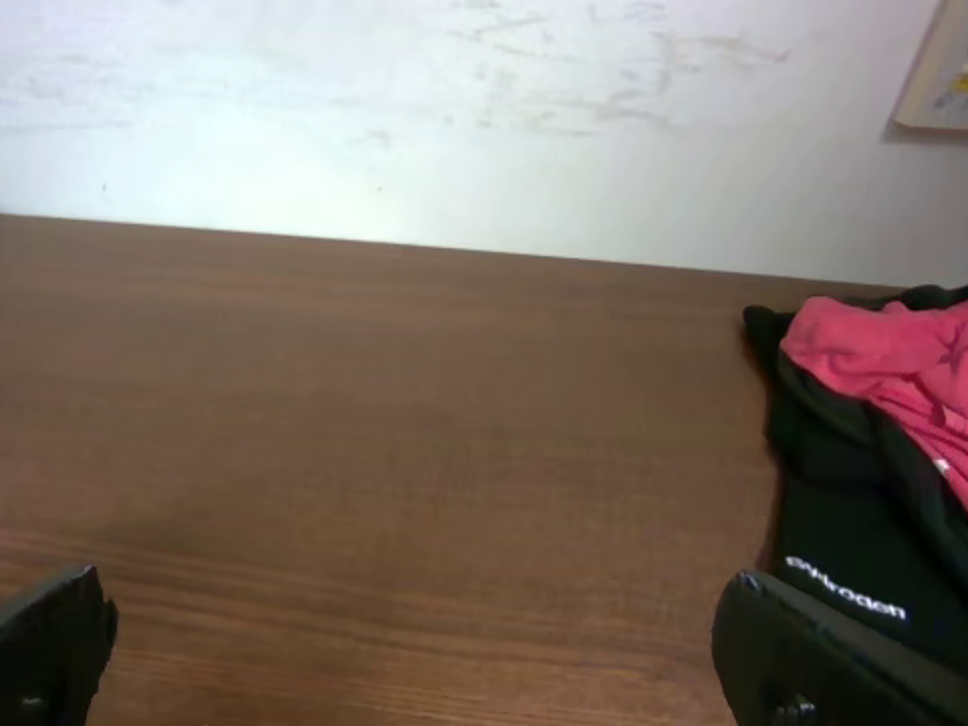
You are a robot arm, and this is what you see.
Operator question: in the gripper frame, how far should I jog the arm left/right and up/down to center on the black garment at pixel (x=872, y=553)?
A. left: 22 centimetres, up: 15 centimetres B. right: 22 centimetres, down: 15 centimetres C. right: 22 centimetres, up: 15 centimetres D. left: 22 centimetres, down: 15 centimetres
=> B
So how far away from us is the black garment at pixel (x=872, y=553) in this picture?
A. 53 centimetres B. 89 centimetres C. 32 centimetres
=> C
